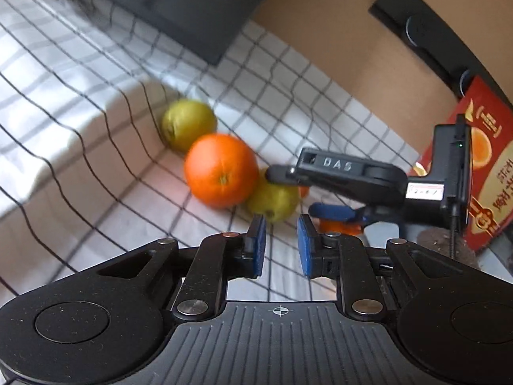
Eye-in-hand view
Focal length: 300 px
width check, the big orange at x=220, y=165 vs 9 cm: is it wider
[A] No
[B] Yes
Answer: A
Can you measure the big orange at x=220, y=165 to the tall red snack bag at x=511, y=165?
[A] 102.4 cm
[B] 51.3 cm
Answer: B
